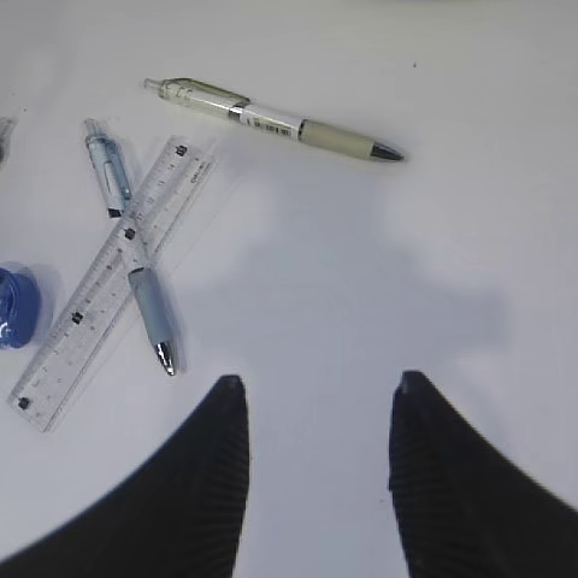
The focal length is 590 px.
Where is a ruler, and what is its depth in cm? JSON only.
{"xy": [41, 394], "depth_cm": 29.8}
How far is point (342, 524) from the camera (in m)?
0.264
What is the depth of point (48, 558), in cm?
6.2
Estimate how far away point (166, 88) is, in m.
0.323
